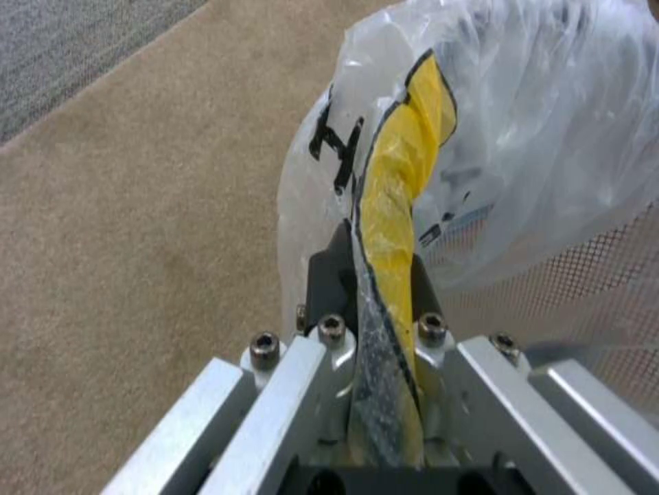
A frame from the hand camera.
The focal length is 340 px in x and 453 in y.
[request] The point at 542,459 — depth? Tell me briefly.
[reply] 6.1 cm, roughly.
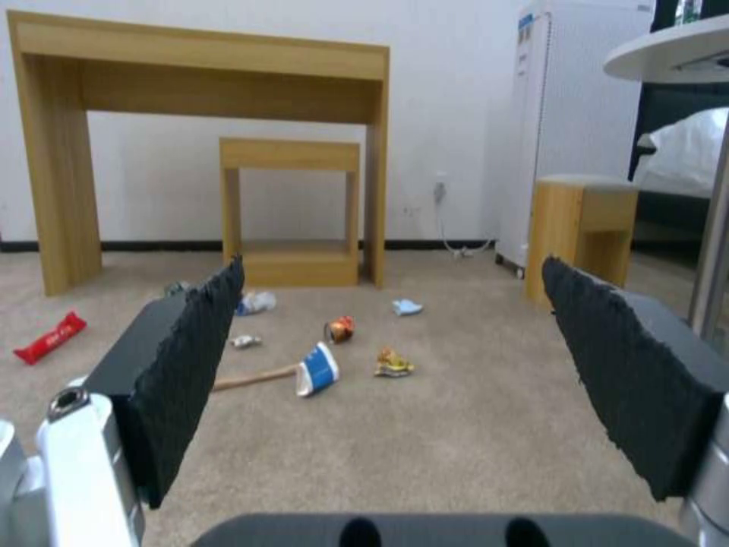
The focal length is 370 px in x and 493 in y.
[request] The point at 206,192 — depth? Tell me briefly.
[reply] 204.4 cm, roughly.
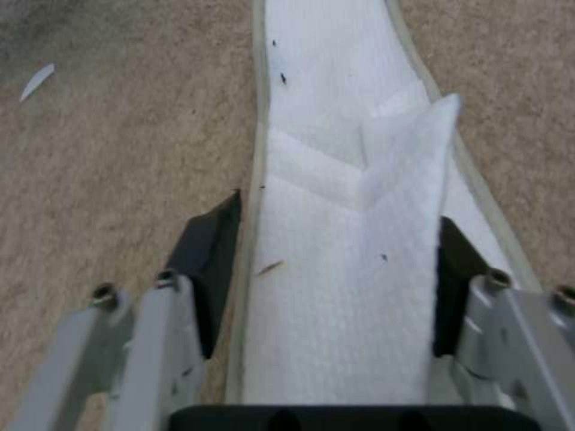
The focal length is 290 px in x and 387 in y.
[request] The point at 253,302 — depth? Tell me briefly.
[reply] 14.2 cm, roughly.
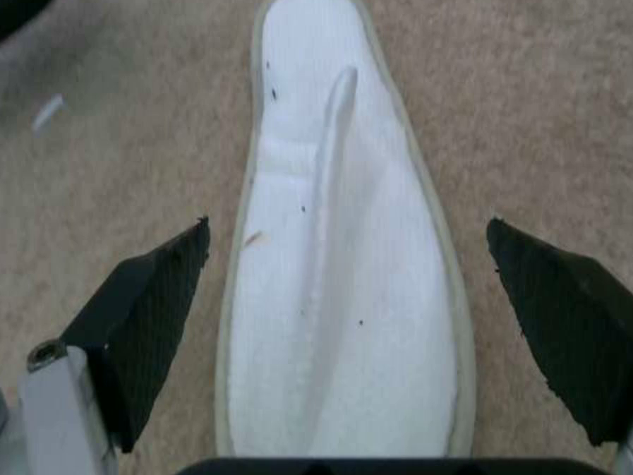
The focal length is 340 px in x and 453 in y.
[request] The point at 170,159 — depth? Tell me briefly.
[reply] 21.3 cm, roughly.
